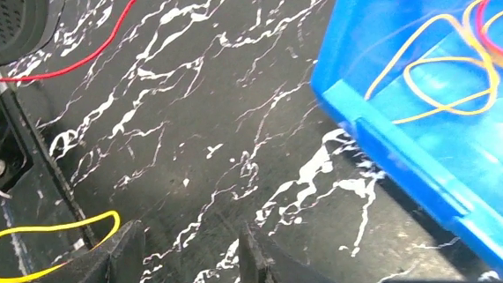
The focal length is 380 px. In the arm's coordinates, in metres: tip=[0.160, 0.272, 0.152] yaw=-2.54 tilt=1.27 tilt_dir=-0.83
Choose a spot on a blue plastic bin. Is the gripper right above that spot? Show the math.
Blue plastic bin: at (487, 167)
Going straight down, the gripper lands at: (277, 272)
Gap right in the picture ≈ 0.135 m
Gap up in the picture ≈ 0.053 m
Picture right, in the arm's axes = (cos(yaw), sin(yaw)) = (cos(-2.54), sin(-2.54)) = (-0.824, -0.566)
Picture up, in the arm's axes = (-sin(yaw), cos(yaw)) = (0.566, -0.824)
Move = gap right × picture right + gap up × picture up = 0.135 × (-0.824, -0.566) + 0.053 × (0.566, -0.824) = (-0.081, -0.120) m
New position = tip + move = (0.160, 0.272) + (-0.081, -0.120) = (0.079, 0.152) m
Length of the move = √((-0.081)² + (-0.120)²) = 0.145 m
Lined up (within 0.02 m)? 0.145 ≥ 0.02, so no
